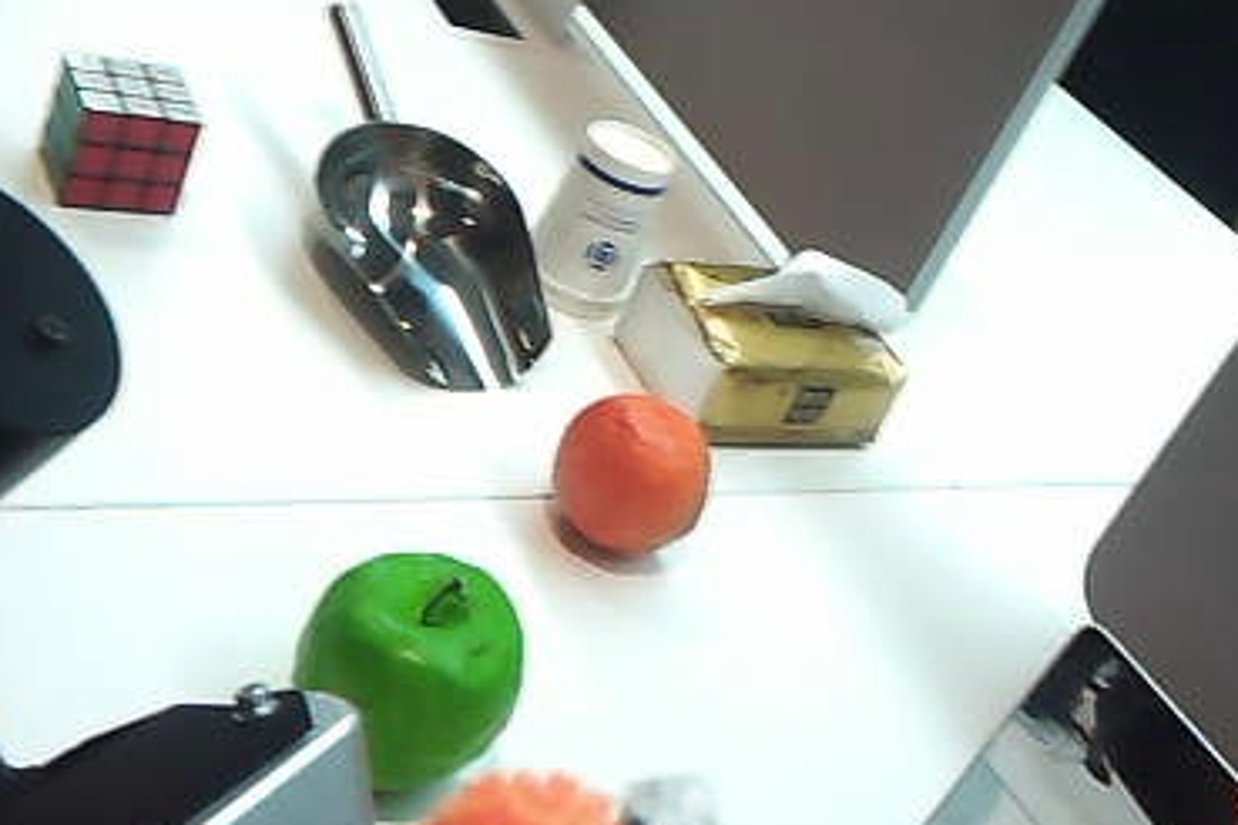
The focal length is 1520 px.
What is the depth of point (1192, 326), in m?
1.310
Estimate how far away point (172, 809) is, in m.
0.212
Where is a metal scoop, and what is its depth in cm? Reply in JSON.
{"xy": [427, 256], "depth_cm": 81.1}
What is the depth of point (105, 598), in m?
0.567
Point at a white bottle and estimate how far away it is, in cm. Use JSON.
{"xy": [615, 209], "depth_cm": 86.1}
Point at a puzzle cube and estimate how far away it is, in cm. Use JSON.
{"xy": [122, 135], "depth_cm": 75.2}
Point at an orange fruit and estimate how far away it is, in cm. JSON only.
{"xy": [629, 471], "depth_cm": 67.8}
